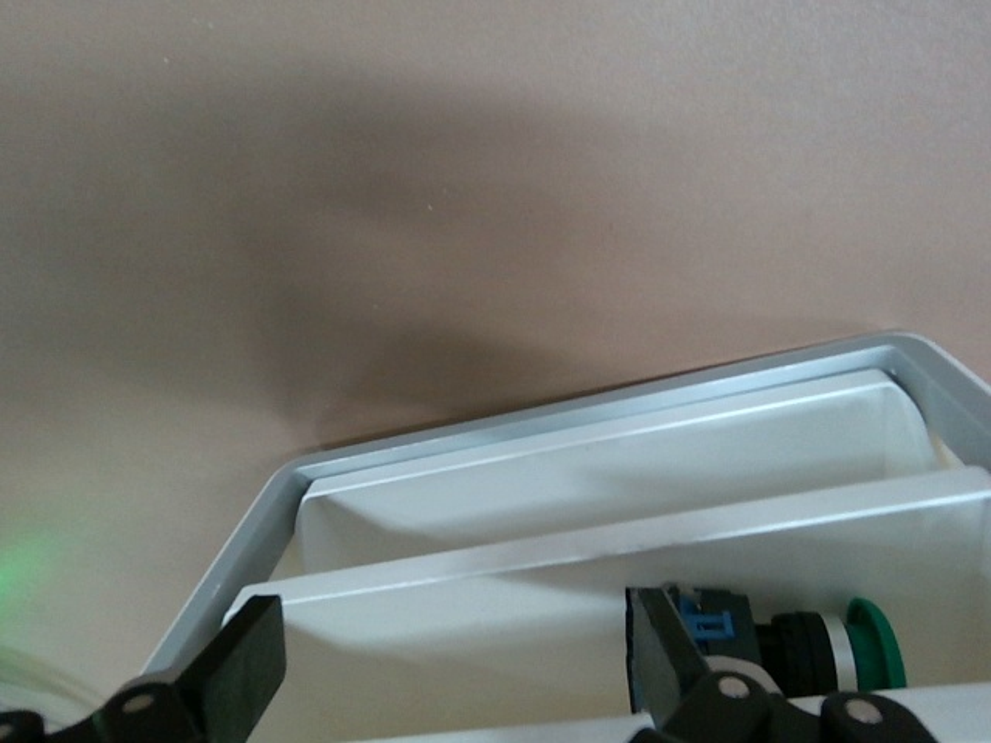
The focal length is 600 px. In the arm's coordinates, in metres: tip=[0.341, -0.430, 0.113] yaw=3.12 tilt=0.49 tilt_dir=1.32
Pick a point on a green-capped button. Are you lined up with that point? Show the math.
Green-capped button: at (827, 650)
Where the gripper would land: (505, 379)
Error right in the picture ≈ 0.101 m
Error up in the picture ≈ -0.014 m
Picture right, in the arm's axes = (cos(yaw), sin(yaw)) = (cos(3.12), sin(3.12)) = (-1.000, 0.022)
Picture up, in the arm's axes = (-sin(yaw), cos(yaw)) = (-0.022, -1.000)
Move = error right × picture right + error up × picture up = 0.101 × (-1.000, 0.022) + (-0.014) × (-0.022, -1.000) = (-0.101, 0.016) m
Goal = tip + move = (0.341, -0.430) + (-0.101, 0.016) = (0.240, -0.414) m
Distance to move = √((-0.101)² + 0.016²) = 0.102 m
Lined up (within 0.02 m)? 0.102 ≥ 0.02, so no
